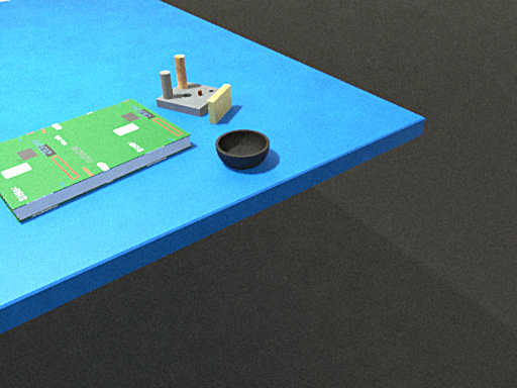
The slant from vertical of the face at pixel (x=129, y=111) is 90°.
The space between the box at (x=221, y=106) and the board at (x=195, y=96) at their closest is 1.5 centimetres.
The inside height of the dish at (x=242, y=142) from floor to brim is 1.8 centimetres.
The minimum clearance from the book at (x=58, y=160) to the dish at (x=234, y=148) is 4.0 centimetres.
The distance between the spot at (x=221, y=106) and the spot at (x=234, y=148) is 9.5 centimetres.
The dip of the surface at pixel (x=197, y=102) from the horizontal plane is 1°.
